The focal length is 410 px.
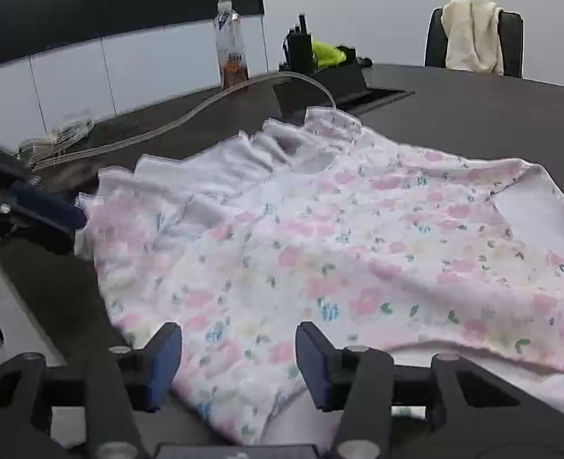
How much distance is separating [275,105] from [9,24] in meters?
1.524

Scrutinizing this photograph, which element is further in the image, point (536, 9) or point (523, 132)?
point (536, 9)

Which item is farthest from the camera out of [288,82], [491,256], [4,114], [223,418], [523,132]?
[4,114]

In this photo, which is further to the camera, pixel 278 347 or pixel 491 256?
pixel 491 256

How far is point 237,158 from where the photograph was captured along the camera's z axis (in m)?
0.417

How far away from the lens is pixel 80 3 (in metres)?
1.565

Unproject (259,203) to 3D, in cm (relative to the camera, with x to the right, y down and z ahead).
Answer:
(-1.8, -2.1, 33.6)

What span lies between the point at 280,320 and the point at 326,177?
18.9cm

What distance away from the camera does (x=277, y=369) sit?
0.178m

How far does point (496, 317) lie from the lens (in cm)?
18.1

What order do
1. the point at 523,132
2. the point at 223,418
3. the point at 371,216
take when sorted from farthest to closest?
the point at 523,132, the point at 371,216, the point at 223,418

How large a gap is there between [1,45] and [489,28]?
2114 millimetres

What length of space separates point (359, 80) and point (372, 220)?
0.575 meters

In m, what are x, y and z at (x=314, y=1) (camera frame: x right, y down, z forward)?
(0.254, -1.577, 2.563)

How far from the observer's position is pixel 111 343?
20.2cm

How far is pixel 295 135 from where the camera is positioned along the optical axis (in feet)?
1.417

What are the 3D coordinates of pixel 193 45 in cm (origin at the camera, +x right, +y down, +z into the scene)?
(-47.6, -103.4, 212.0)

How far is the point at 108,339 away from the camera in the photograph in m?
0.205

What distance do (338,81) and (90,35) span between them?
1.513 m

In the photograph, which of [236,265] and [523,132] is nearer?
[236,265]

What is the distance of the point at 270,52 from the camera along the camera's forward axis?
2554mm

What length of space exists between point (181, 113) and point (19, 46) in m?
1.363

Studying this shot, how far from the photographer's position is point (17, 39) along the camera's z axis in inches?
55.57
